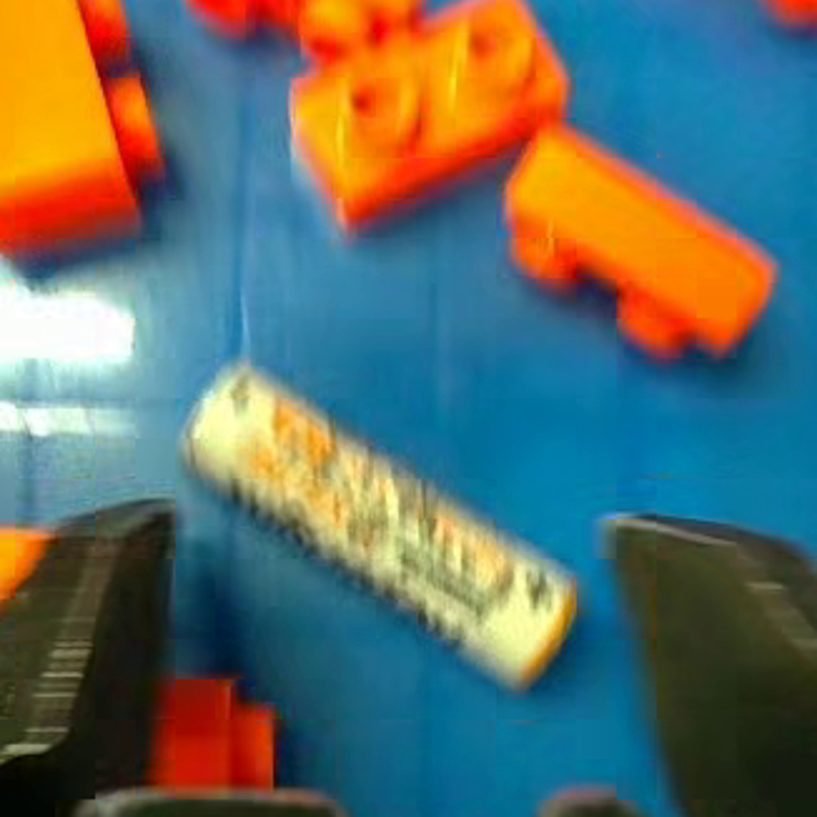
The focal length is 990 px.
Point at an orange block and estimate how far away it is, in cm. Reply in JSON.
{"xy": [432, 104], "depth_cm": 12.7}
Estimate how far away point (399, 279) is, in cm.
13.1
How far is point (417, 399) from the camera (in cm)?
12.9
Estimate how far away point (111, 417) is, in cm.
12.6
